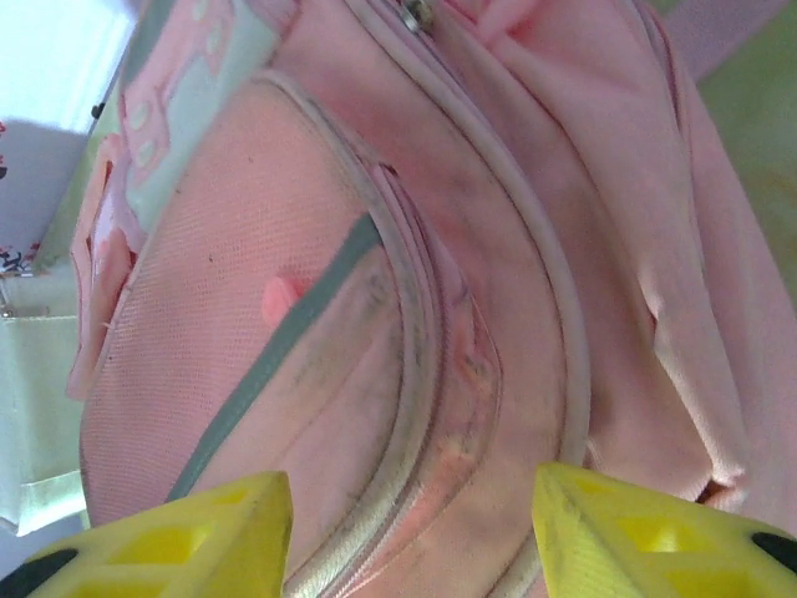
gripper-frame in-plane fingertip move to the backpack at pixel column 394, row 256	Left: 4 mm, up: 34 mm.
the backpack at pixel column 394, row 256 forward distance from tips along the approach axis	39 mm.
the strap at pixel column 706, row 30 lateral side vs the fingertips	Right.
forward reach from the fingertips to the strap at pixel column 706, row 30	114 mm.
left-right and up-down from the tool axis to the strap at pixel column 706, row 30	Right: 100 mm, up: 87 mm.
